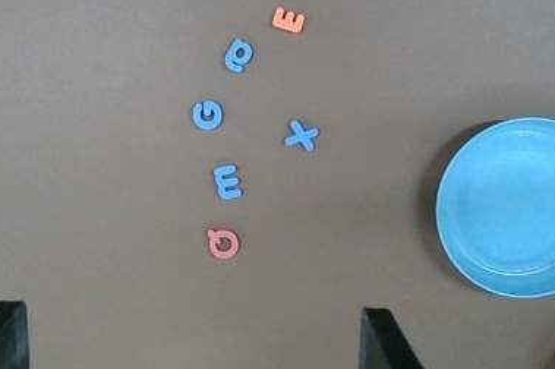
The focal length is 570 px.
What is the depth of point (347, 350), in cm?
65.4
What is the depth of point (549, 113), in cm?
62.7
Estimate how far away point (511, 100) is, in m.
0.628
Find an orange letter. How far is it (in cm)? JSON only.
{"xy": [286, 19], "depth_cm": 62.0}
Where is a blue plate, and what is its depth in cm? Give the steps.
Pixel: (529, 201)
Edges: (528, 119), (528, 296)
Apparent size = 296 − 119 = 177 px
Actual size ≈ 19.9 cm
Distance from the camera = focal length × actual size ÷ apparent size = 570 × 19.9 ÷ 177 = 64.1 cm
